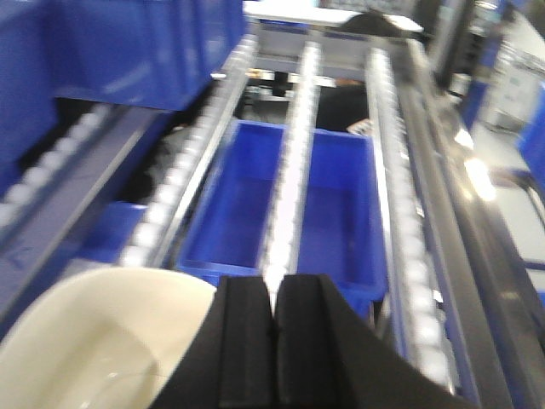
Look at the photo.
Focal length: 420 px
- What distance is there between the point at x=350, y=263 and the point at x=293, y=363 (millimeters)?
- Approximately 849mm
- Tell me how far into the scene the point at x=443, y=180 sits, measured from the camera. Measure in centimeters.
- Approximately 61.7cm
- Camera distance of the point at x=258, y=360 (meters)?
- Approximately 0.082m
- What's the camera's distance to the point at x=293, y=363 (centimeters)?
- Approximately 8.2cm
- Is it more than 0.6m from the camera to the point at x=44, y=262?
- No
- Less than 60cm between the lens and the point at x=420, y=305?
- Yes
